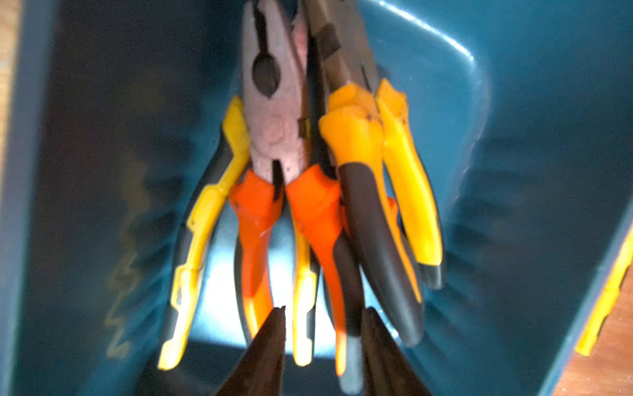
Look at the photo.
Estimate the camera's range to the surface at (167, 316). Answer in a sentence. -> From the viewpoint of this photo, the surface at (167, 316) is 10.3 centimetres away.
Check: the surface at (246, 96) nearer than 5.7 centimetres to camera? -> no
depth from camera for the surface at (564, 344)
Answer in a sentence. -> Judging by eye, the surface at (564, 344) is 7.8 centimetres from the camera.
Tell me how far it is between the surface at (487, 364) and the surface at (534, 174). Answer in a sentence. -> The surface at (487, 364) and the surface at (534, 174) are 8.2 centimetres apart.
Where along the depth axis is the surface at (487, 364), counting from the camera? Answer in a sentence. -> The surface at (487, 364) lies at roughly 9.8 centimetres from the camera.
